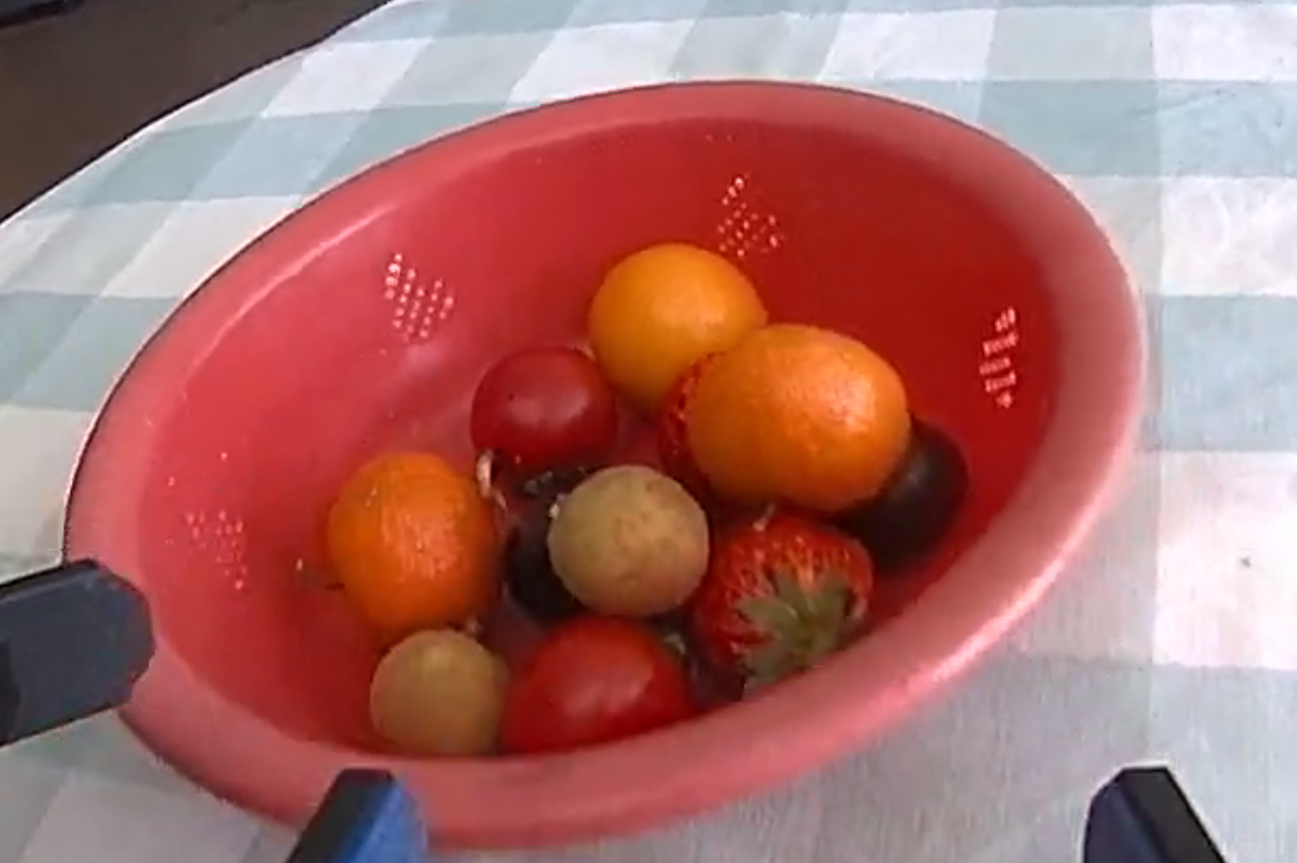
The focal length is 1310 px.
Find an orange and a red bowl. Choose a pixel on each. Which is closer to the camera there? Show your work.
Orange: at (798, 417), depth ≈ 21.5 cm
Red bowl: at (904, 226), depth ≈ 27.2 cm
Compare the depths: 21.5 < 27.2
Answer: orange
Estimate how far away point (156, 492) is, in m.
0.229
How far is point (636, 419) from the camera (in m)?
0.284
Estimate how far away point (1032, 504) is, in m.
0.186
